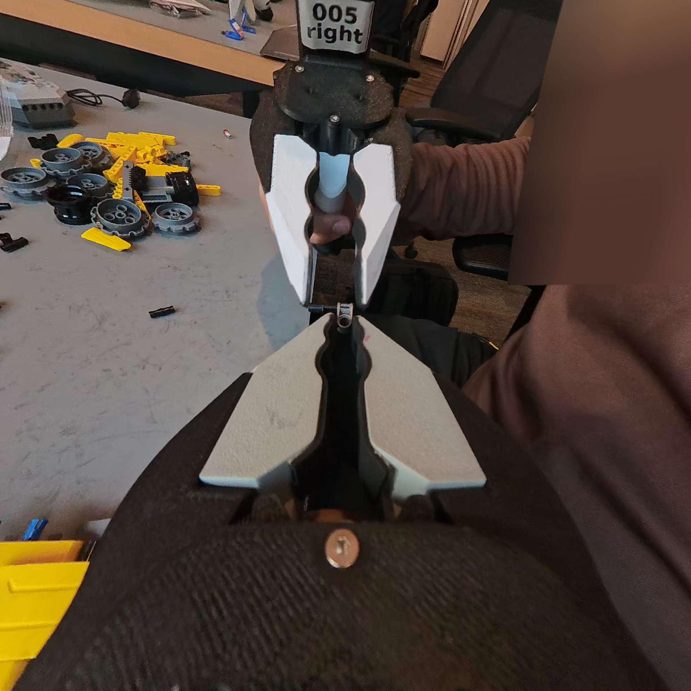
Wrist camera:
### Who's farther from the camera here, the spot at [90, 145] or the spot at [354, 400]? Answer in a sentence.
That would be the spot at [90, 145].

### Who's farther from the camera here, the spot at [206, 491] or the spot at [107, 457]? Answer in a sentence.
That would be the spot at [107, 457].

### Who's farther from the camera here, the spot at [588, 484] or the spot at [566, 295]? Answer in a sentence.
That would be the spot at [566, 295].

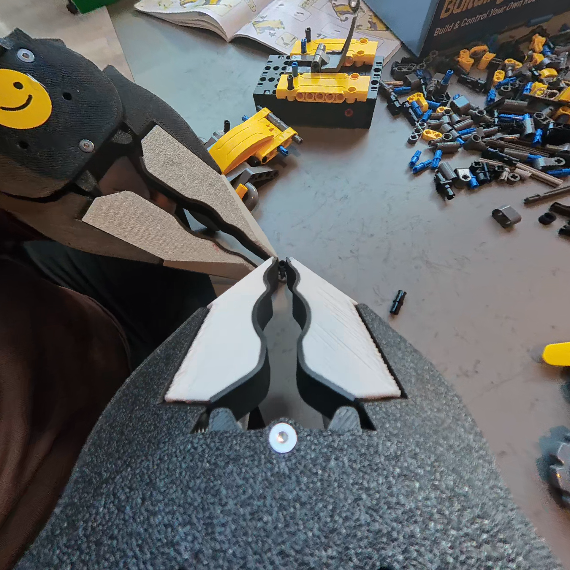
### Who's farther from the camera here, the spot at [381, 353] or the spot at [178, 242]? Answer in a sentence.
That would be the spot at [178, 242].

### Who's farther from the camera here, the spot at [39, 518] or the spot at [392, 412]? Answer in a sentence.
That would be the spot at [39, 518].

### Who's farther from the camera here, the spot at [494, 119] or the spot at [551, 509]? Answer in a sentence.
That would be the spot at [494, 119].

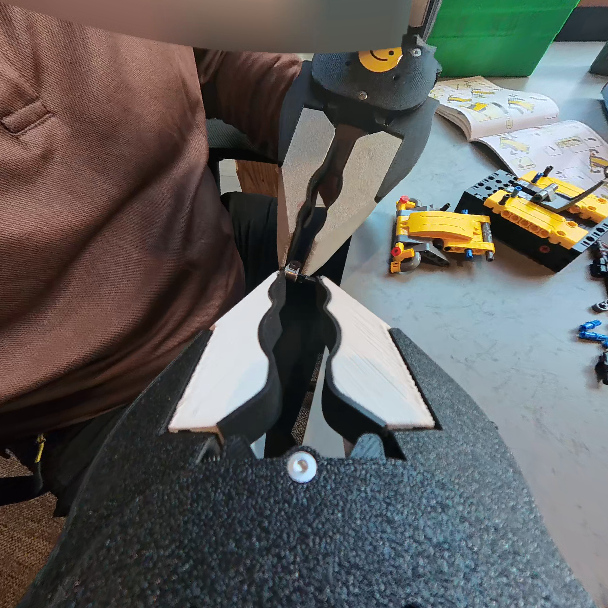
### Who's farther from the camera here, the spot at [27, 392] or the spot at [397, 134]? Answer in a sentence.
That would be the spot at [27, 392].

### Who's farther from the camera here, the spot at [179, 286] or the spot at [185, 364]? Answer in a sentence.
That would be the spot at [179, 286].

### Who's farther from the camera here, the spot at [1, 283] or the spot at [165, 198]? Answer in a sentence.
That would be the spot at [165, 198].

